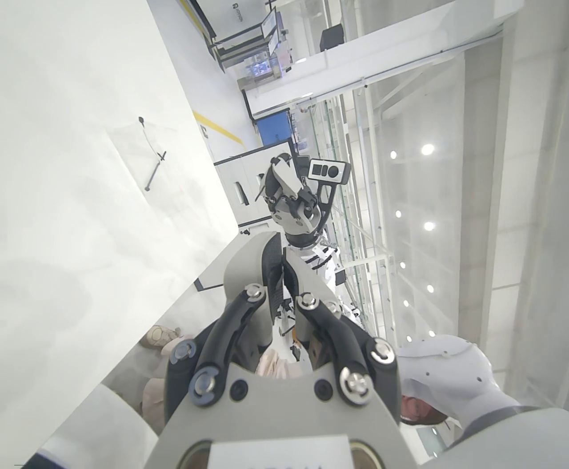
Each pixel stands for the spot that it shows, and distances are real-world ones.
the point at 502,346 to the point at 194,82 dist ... 558 centimetres
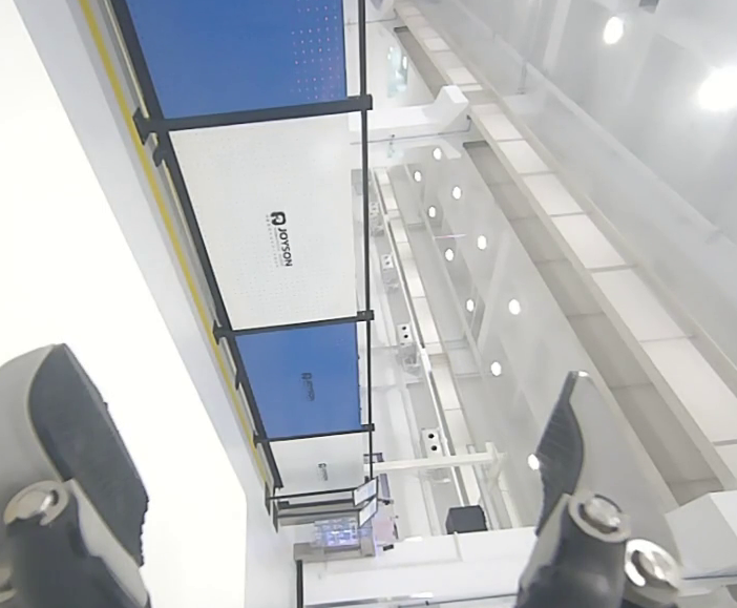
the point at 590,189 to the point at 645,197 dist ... 68 centimetres
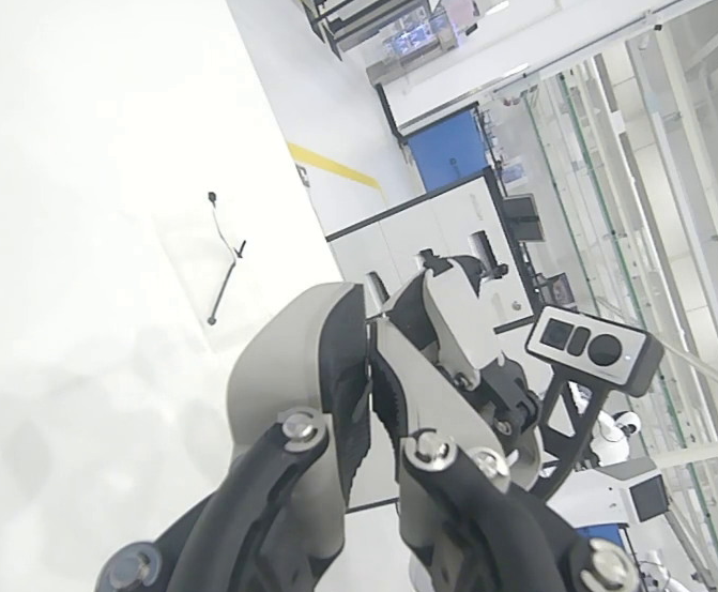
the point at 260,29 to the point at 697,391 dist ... 480 centimetres
